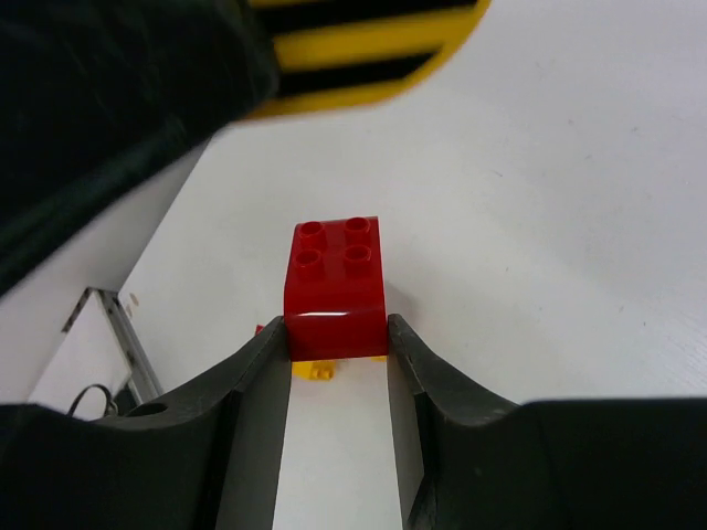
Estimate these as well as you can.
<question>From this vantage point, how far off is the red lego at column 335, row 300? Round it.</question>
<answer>13 centimeters.</answer>
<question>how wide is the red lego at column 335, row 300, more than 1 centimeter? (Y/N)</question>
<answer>Y.</answer>
